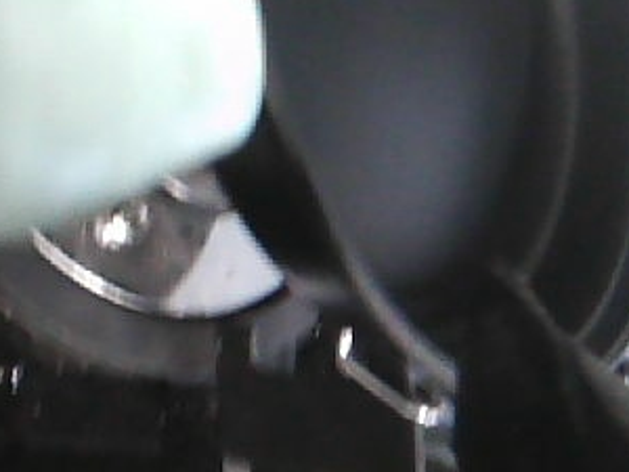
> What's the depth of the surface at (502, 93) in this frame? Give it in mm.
248 mm
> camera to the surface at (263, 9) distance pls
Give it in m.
0.179 m
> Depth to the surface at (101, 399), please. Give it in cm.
22.1 cm
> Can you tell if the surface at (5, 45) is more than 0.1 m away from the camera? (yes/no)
no
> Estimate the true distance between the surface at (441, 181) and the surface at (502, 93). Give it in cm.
3.7 cm
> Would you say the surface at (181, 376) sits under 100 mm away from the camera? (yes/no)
no
